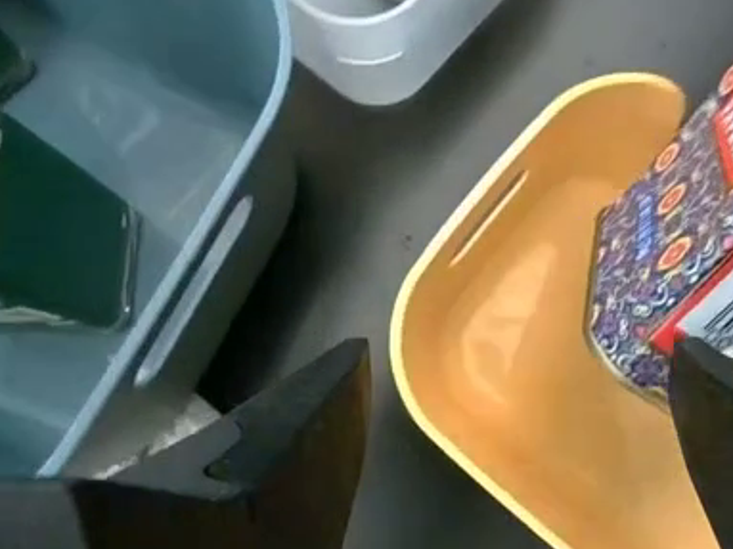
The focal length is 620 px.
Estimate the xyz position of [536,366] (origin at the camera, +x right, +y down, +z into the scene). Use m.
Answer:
(0.054, 0.029, 0.189)

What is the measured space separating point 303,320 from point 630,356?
4.63 inches

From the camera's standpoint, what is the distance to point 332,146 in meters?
0.21

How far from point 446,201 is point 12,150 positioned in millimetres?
120

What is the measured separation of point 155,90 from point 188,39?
0.128 feet

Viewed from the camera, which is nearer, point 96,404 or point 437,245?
point 96,404

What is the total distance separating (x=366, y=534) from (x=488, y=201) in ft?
0.36

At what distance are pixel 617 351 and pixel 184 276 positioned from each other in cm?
8.3

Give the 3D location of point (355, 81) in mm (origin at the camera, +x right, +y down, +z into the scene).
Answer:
(-3, -58, 186)

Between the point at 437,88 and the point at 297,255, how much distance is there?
7.4cm

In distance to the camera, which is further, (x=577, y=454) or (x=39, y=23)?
(x=39, y=23)

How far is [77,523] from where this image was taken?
40 mm

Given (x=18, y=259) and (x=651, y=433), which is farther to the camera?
(x=651, y=433)

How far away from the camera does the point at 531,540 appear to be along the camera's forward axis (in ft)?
0.61

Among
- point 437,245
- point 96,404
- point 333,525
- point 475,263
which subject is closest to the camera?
point 333,525

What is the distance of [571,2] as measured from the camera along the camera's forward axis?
211 millimetres

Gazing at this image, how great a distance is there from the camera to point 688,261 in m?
0.10

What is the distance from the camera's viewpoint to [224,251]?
15.0 cm

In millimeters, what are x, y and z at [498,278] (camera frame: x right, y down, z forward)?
(42, 1, 192)

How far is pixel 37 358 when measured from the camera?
0.21 m

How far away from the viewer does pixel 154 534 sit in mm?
48

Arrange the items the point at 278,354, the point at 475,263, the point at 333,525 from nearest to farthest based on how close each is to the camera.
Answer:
1. the point at 333,525
2. the point at 475,263
3. the point at 278,354

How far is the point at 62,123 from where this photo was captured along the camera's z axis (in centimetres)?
22.1
